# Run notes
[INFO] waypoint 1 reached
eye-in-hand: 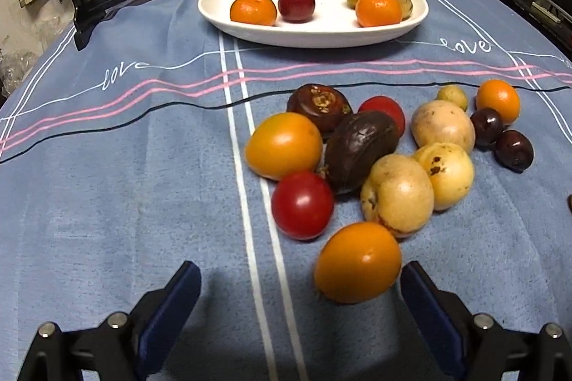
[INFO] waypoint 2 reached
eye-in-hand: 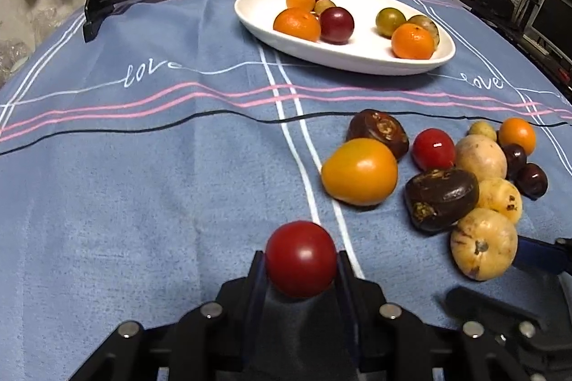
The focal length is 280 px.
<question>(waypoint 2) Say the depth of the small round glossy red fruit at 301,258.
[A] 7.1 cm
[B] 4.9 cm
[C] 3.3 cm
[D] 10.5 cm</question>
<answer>[D]</answer>
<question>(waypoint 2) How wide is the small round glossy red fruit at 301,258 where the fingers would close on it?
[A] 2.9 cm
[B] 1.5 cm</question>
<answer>[A]</answer>
